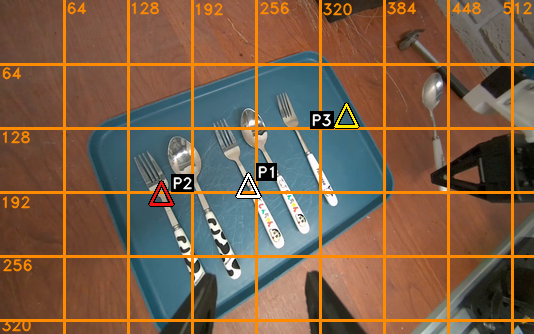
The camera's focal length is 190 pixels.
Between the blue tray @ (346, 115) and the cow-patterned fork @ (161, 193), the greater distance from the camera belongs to the blue tray.
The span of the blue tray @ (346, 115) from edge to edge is 37.8 centimeters.
